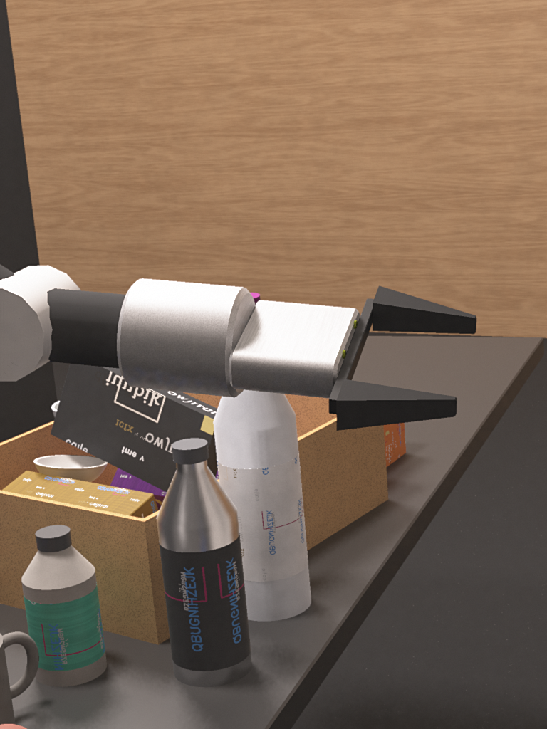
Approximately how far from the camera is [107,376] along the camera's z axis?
150.6cm

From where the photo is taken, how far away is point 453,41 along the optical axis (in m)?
4.73

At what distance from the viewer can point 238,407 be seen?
4.297ft

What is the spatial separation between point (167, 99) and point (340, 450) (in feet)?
12.70

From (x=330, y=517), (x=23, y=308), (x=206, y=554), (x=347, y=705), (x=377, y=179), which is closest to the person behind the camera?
(x=23, y=308)

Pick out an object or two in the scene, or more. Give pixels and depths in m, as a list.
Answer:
- bowl (71, 466): 1.545 m

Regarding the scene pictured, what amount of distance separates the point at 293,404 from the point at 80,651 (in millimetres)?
497

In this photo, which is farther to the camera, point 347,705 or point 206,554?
point 347,705

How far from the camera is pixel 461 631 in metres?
2.81

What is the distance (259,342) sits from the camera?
0.83 m

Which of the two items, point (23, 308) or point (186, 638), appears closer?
point (23, 308)

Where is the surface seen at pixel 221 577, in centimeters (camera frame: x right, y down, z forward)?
(-4.3, 17.8, 121.6)

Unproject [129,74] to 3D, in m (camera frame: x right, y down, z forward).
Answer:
(-0.523, -1.052, 5.282)

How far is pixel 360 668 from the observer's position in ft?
8.86

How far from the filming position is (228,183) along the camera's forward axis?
17.146ft

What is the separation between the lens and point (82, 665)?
125.9cm

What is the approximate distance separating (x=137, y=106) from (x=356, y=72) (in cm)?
87.2

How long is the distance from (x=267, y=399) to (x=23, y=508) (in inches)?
10.44
